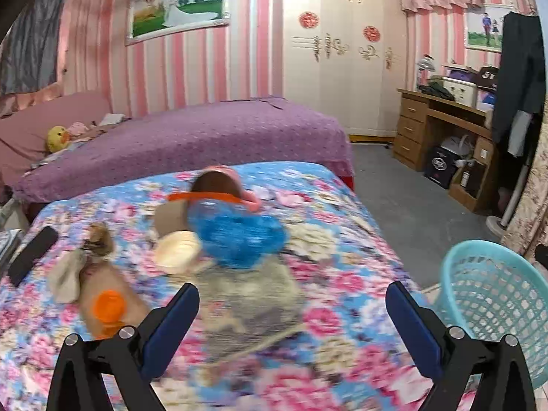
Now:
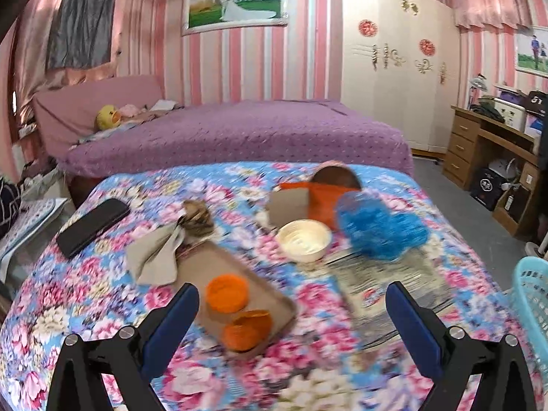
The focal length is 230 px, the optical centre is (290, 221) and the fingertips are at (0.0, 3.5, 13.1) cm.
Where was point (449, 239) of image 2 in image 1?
[349, 233]
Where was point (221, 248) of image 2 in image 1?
[114, 265]
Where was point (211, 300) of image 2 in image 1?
[97, 313]
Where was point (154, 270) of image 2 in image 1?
[65, 290]
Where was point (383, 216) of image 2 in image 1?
[225, 223]
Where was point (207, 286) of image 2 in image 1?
[96, 301]
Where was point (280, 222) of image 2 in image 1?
[164, 235]
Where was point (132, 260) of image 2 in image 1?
[52, 283]
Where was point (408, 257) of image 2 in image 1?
[267, 264]
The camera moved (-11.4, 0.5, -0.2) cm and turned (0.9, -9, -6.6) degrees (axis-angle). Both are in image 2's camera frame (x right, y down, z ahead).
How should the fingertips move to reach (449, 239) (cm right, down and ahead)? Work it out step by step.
In image 1: (349, 233)
Lens distortion: too large to triangulate
Depth ≈ 27.1 cm
Right of the camera ≈ 22.7 cm
Down from the camera ≈ 2.6 cm
From the fingertips = (right, down, depth) − fingertips = (22.7, 2.6, 27.1) − (0.0, 3.5, 13.1) = (22.7, -0.9, 14.0) cm
Between the fingers? no
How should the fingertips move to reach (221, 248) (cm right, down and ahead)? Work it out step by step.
In image 1: (114, 265)
Lens distortion: too large to triangulate
Depth ≈ 25.9 cm
Right of the camera ≈ -8.1 cm
Down from the camera ≈ 3.2 cm
From the fingertips = (right, down, depth) − fingertips = (-8.1, 3.2, 25.9) − (0.0, 3.5, 13.1) = (-8.1, -0.3, 12.8) cm
Between the fingers? no
